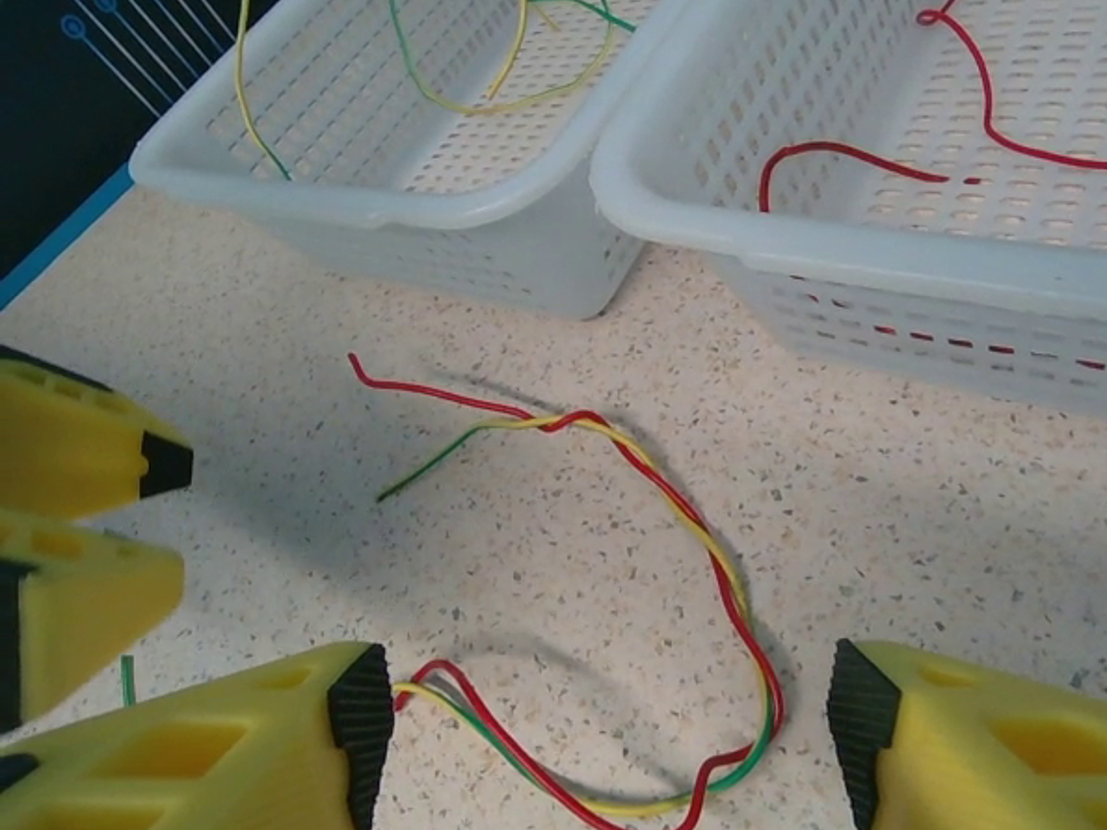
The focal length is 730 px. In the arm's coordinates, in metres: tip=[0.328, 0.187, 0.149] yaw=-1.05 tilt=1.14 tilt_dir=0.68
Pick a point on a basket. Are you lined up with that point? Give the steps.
Basket: at (1031, 283)
Going straight down, the gripper lands at: (773, 826)
Gap right in the picture ≈ 0.079 m
Gap up in the picture ≈ 0.077 m
Picture right, in the arm's axes = (cos(yaw), sin(yaw)) = (cos(-1.05), sin(-1.05)) = (0.498, -0.867)
Picture up, in the arm's axes = (-sin(yaw), cos(yaw)) = (0.867, 0.498)
Move = gap right * picture right + gap up * picture up = 0.079 * (0.498, -0.867) + 0.077 * (0.867, 0.498) = (0.106, -0.030) m
Goal = tip + move = (0.328, 0.187) + (0.106, -0.030) = (0.434, 0.157) m
Length of the move = sqrt(0.106^2 + (-0.030)^2) = 0.110 m
Lined up (within 0.02 m)? 0.110 >= 0.02, so no
